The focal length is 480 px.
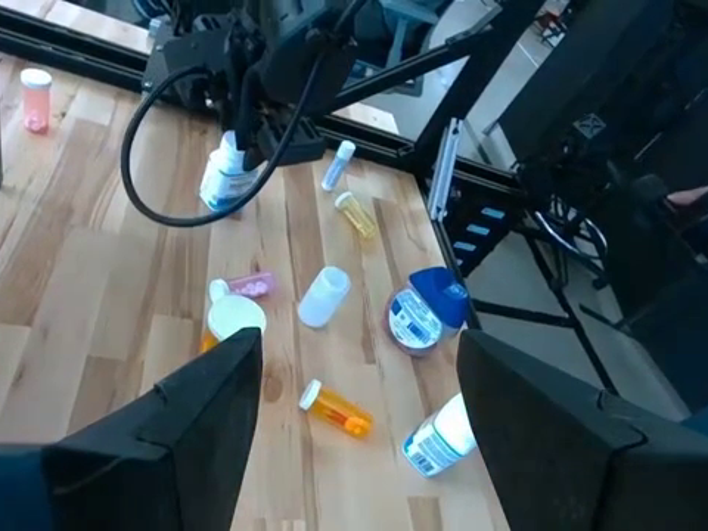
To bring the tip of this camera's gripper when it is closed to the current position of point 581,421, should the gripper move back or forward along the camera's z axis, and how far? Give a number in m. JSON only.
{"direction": "back", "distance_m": 0.043}

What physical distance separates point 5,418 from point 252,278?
0.239 metres

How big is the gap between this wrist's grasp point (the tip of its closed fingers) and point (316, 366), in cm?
35.9

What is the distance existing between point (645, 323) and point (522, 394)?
276.6 cm

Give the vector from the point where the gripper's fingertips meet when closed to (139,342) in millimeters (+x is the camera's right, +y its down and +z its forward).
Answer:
(-186, 46, 283)

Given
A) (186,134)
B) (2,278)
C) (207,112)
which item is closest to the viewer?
(2,278)

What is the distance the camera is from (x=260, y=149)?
47.0 centimetres

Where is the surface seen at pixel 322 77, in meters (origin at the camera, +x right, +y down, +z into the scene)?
(-0.026, -0.152, 0.384)

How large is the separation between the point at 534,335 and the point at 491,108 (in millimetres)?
2085

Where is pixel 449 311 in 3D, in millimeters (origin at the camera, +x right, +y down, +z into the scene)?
(92, 45, 470)

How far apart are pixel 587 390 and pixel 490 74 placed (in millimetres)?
687

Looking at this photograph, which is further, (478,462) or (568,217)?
(568,217)

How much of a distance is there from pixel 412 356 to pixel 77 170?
409mm

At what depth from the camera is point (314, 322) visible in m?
0.483

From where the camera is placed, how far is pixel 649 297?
7.991ft

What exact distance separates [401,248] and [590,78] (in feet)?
9.265

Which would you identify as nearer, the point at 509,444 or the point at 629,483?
the point at 629,483

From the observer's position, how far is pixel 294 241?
0.561m

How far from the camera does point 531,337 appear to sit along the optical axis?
2.122 m

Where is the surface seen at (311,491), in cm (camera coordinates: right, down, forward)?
(-3.4, 18.1, 37.8)

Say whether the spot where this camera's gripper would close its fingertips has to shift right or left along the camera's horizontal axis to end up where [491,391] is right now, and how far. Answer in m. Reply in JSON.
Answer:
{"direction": "right", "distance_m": 0.022}

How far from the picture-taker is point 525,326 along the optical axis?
215.2 centimetres

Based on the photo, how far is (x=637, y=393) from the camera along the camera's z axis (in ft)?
7.117

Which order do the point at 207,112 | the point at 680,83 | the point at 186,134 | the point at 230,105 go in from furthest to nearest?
1. the point at 680,83
2. the point at 207,112
3. the point at 186,134
4. the point at 230,105

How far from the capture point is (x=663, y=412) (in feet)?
7.051

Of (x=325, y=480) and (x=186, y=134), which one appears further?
(x=186, y=134)

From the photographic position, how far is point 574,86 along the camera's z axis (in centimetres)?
301.2
